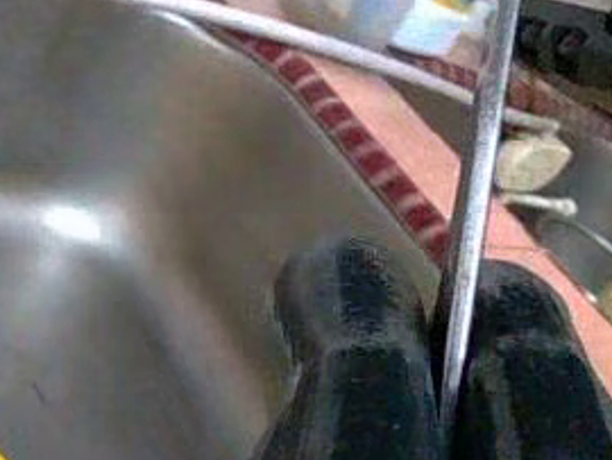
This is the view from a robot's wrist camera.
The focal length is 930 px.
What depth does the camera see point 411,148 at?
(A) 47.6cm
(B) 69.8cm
(A) 47.6cm
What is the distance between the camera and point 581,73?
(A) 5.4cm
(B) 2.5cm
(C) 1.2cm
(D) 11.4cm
(D) 11.4cm
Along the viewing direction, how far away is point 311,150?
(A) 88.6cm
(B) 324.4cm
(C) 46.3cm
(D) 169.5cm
(C) 46.3cm
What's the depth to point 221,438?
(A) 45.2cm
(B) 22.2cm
(A) 45.2cm
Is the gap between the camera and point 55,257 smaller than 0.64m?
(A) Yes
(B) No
(A) Yes
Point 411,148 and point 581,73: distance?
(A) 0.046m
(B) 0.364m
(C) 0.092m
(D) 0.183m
(B) 0.364m
